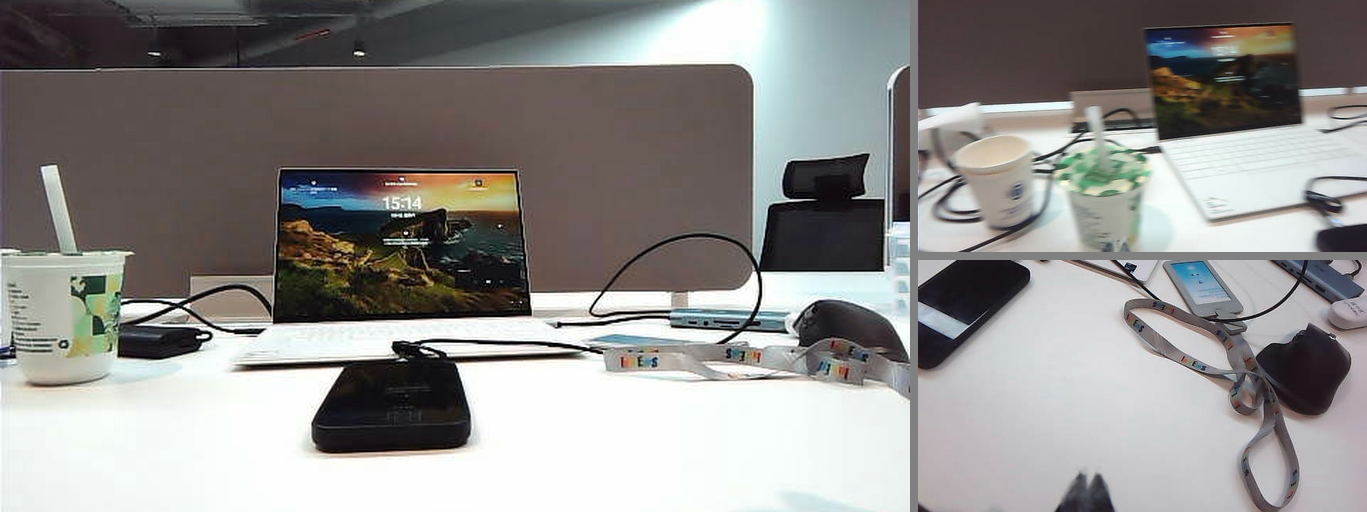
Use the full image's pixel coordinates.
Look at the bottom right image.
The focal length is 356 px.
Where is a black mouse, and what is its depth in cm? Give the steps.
Location: (1304, 369)
Edge pixels: (1291, 339), (1331, 403)
Span in the image = √((1331 - 1291)² + (403 - 339)²) = 75 px
True span ≈ 7.1 cm
Depth = focal length × true span / span in the image = 356 × 7.1 / 75 = 33.7 cm
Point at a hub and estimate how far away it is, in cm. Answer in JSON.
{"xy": [1317, 269], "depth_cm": 49.9}
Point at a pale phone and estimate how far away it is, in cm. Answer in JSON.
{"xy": [1203, 287], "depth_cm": 45.5}
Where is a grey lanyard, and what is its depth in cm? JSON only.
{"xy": [1242, 382], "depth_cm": 35.1}
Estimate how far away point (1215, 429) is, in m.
0.324
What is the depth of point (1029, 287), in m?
0.414
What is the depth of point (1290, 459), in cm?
31.1
